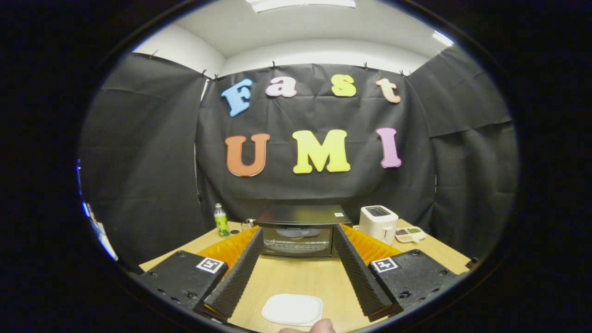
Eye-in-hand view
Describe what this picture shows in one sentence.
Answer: A fisheye view past two black gripper jaws shows a wooden table with a bottle, a white appliance, a black box-like object and a white dish or tray, in front of black curtains with colourful letters spelling "Fast UMI".
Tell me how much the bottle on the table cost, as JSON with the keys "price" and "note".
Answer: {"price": null, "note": "The photo doesn't show what the bottle cost."}
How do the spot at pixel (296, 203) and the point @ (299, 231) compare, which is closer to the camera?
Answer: The point @ (299, 231)
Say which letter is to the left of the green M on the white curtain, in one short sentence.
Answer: The curtain is black, not white, and the letter left of the yellow-green M is a U.
